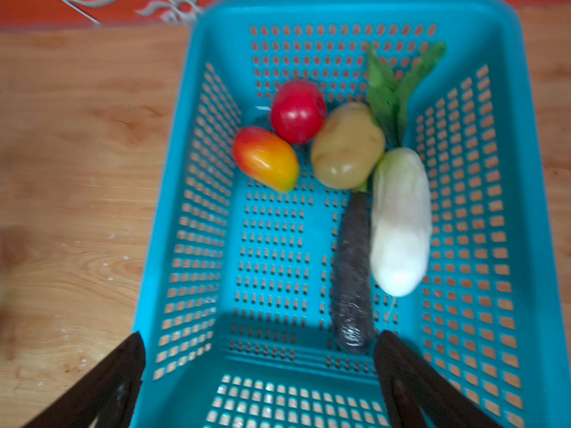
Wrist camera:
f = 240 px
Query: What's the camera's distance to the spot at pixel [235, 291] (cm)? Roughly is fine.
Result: 26 centimeters
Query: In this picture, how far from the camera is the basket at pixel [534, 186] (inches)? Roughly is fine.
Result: 7 inches
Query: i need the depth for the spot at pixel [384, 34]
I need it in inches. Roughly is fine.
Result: 9 inches
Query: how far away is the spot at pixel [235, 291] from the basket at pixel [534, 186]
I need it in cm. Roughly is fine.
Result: 25 centimeters
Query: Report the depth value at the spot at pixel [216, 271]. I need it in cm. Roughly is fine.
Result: 24 centimeters
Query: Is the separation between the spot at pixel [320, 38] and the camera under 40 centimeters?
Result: Yes
